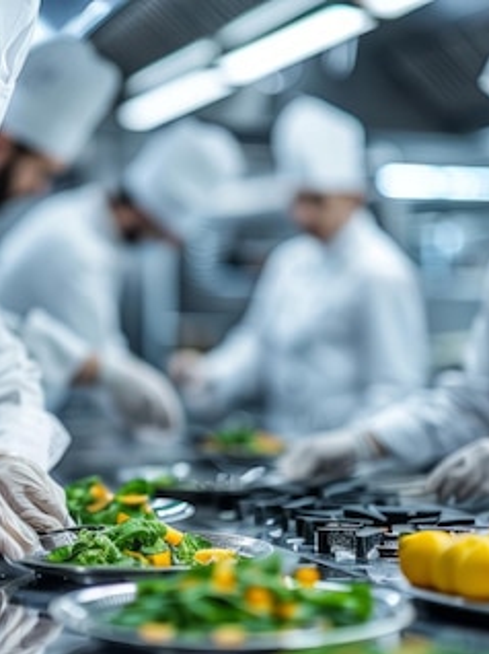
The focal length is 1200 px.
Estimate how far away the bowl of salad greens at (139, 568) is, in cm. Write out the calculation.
Edge pixels: (31, 571), (247, 535)
Actual size ≈ 32.7 cm
Size in the image = √((247 - 31)² + (571 - 535)²) = 219 px
Distance = focal length × actual size / size in the image = 1200 × 32.7 / 219 = 179.2 cm
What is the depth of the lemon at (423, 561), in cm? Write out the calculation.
Edge pixels: (426, 530), (426, 587)
Actual size ≈ 7.5 cm
Size in the image = 587 - 530 = 57 px
Distance = focal length × actual size / size in the image = 1200 × 7.5 / 57 = 157.9 cm
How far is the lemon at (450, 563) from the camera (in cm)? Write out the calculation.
Edge pixels: (463, 533), (441, 591)
Actual size ≈ 7.9 cm
Size in the image = √((463 - 441)² + (591 - 533)²) = 62 px
Distance = focal length × actual size / size in the image = 1200 × 7.9 / 62 = 152.9 cm
